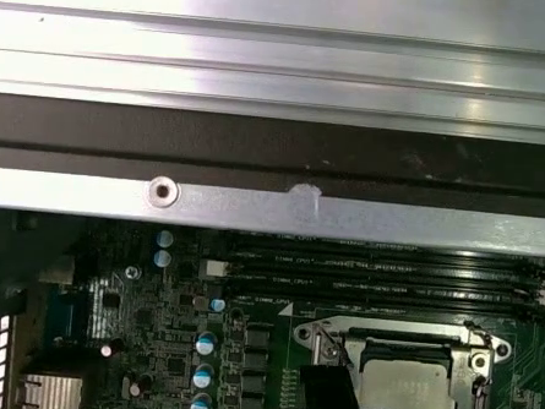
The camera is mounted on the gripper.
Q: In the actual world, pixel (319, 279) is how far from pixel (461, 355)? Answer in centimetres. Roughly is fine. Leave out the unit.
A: 7
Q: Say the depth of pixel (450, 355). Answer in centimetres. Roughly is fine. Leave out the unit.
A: 22
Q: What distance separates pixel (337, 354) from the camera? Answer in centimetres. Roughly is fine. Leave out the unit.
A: 22
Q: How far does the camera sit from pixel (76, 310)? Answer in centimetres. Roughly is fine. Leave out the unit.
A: 23
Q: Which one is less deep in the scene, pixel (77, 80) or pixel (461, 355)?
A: pixel (461, 355)
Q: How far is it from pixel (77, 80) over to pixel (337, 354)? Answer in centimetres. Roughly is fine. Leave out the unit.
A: 19
